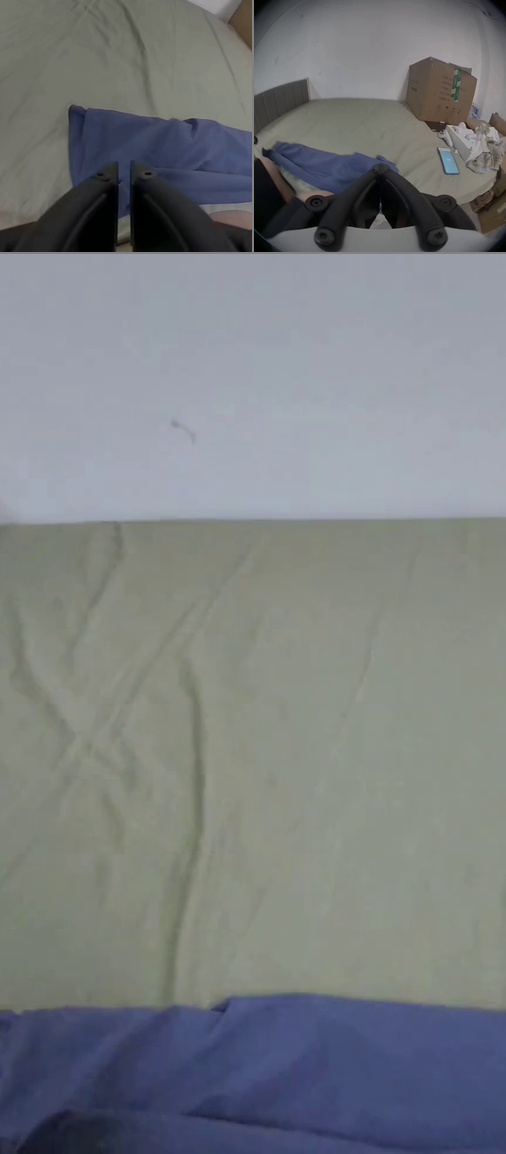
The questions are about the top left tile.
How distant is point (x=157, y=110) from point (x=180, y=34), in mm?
400 millimetres.
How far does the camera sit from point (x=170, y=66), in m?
0.442 metres.
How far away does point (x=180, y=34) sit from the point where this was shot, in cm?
59.9 centimetres.
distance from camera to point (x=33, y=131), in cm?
23.0 centimetres.
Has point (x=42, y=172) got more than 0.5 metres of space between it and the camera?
Nope.
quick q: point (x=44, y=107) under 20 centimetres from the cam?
Nope.
